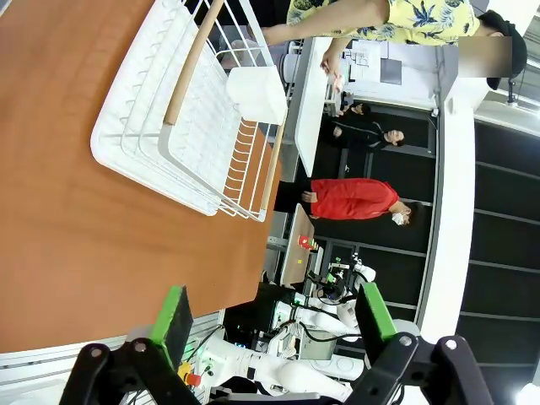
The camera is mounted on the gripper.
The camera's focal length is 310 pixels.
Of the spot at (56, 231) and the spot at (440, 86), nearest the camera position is the spot at (56, 231).
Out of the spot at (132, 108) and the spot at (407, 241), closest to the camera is the spot at (132, 108).
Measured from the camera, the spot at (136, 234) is 48 cm away.
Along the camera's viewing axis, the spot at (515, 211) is 418 cm out.
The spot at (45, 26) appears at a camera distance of 23 cm.
